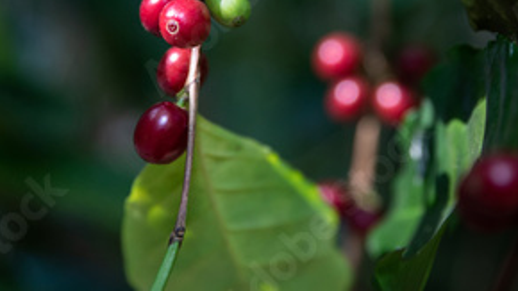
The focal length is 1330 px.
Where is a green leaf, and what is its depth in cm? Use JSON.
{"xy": [447, 152], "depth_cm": 28.4}
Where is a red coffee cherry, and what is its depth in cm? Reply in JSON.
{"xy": [501, 191], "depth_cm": 23.7}
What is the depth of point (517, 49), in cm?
26.3
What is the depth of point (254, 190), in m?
0.282
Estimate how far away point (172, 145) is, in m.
0.263
